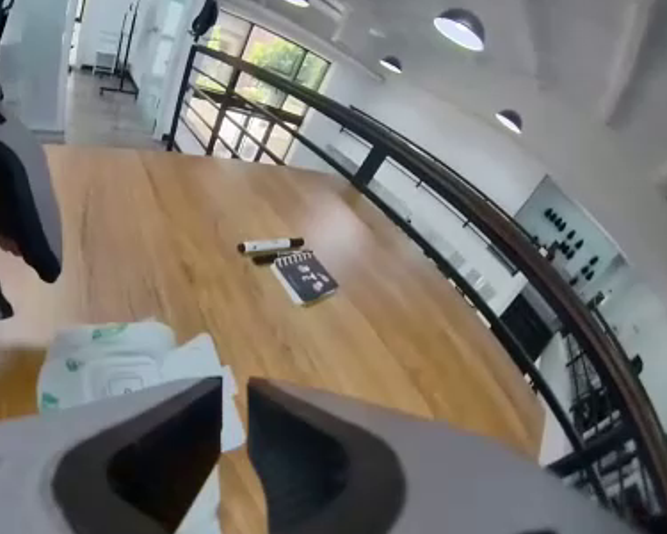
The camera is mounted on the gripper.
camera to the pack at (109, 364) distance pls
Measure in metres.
It's 0.160 metres away.
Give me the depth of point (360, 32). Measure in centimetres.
398.5 centimetres, roughly.
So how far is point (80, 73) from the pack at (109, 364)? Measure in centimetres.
It's about 498.4 centimetres.
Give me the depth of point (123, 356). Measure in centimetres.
That's 17.2 centimetres.
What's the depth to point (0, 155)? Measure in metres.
Estimated at 0.063 metres.
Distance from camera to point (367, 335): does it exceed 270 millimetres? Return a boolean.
True
